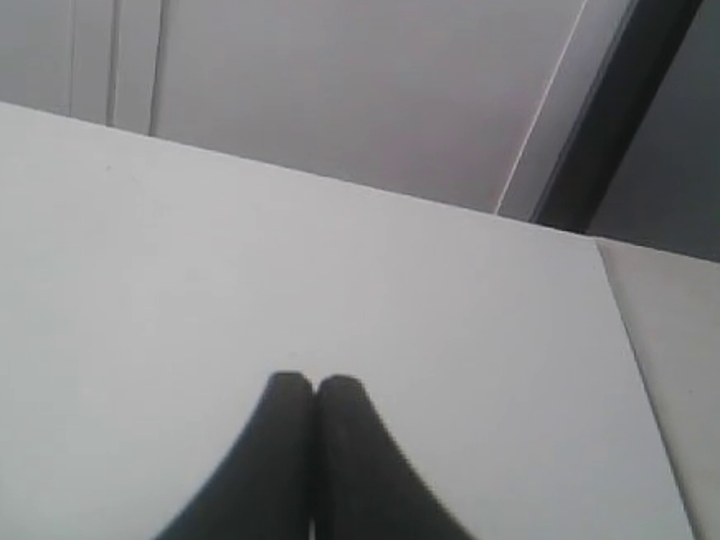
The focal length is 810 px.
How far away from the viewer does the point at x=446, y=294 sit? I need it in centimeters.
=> 64.7 centimeters
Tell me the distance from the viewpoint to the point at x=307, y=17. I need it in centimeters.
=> 105.1 centimeters
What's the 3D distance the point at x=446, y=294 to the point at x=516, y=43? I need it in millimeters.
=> 547 millimeters
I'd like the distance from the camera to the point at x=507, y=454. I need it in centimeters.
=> 53.5 centimeters
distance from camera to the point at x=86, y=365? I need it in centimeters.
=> 50.9 centimeters
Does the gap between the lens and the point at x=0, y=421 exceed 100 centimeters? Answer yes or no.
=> No
